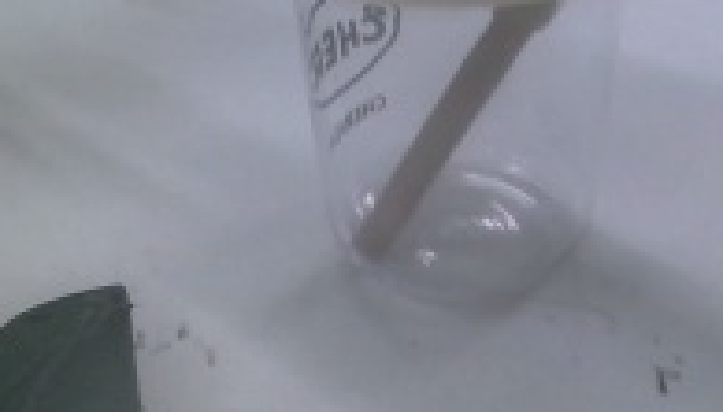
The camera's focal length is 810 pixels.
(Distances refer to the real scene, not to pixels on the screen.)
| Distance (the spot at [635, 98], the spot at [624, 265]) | 8.7 cm |
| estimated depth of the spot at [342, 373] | 18.8 cm |
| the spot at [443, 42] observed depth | 15.1 cm |
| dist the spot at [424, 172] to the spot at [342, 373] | 5.2 cm |
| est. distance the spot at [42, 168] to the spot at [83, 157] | 1.3 cm |
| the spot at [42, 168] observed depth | 26.6 cm |
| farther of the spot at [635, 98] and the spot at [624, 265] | the spot at [635, 98] |
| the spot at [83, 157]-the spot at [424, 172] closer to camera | the spot at [424, 172] |
